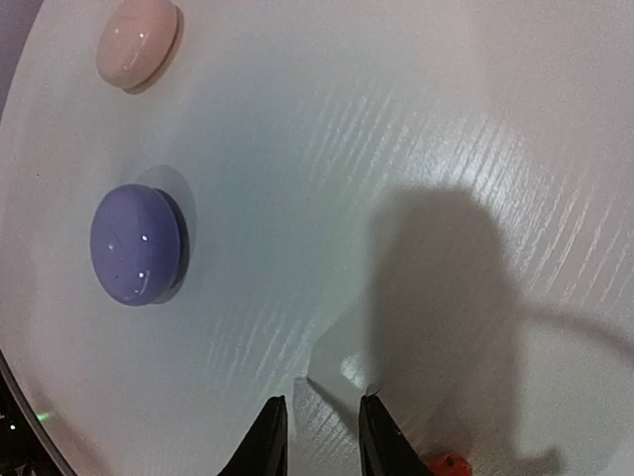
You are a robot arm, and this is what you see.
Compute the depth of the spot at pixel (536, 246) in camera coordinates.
Around 3.2 inches
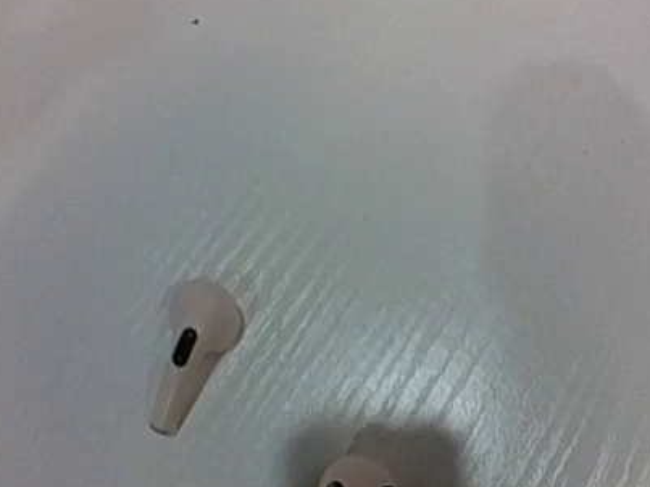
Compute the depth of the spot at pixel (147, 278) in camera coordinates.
Around 4.8 inches
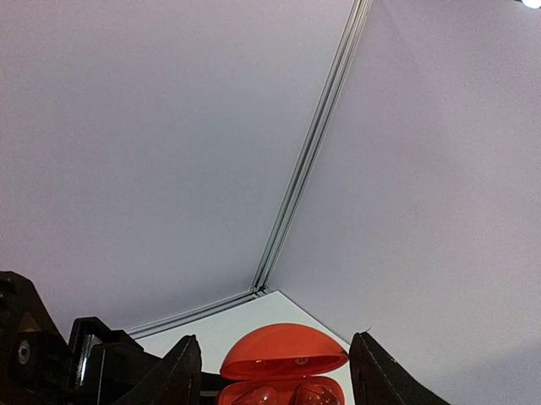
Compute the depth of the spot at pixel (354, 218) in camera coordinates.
Around 26.3 inches
